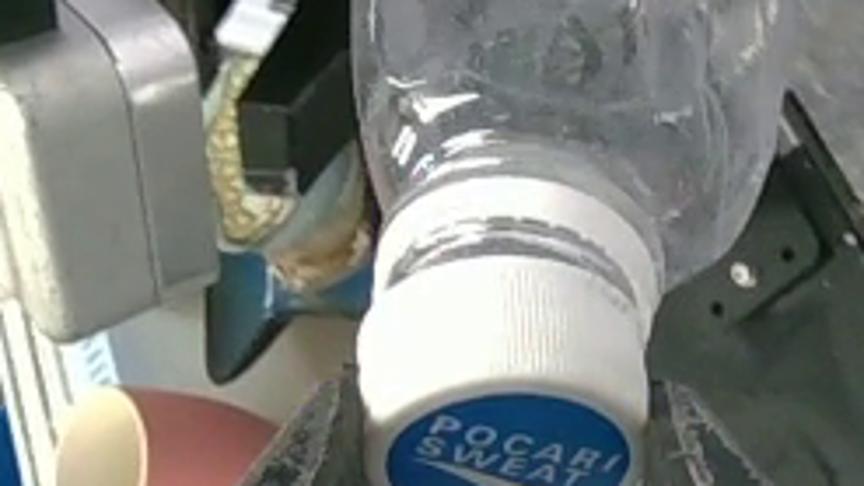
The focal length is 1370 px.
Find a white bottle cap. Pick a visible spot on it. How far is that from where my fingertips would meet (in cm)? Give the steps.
Where the fingertips would meet: pixel (514, 403), depth ~ 14.9 cm
White bottle cap: pixel (505, 365), depth ~ 12.8 cm
Ahead = object depth - fingertip depth = 12.8 - 14.9 = -2.1 cm
Right of the fingertips ~ -0.1 cm
Down from the fingertips ~ -0.6 cm
Distance = sqrt(ahead**2 + right**2 + down**2) = sqrt((-2.1)**2 + (-0.1)**2 + (-0.6)**2) = 2.2 cm
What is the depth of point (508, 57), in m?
0.166
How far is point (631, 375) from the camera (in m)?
0.134
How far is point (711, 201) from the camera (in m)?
0.183
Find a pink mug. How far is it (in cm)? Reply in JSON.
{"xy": [145, 456], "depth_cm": 67.2}
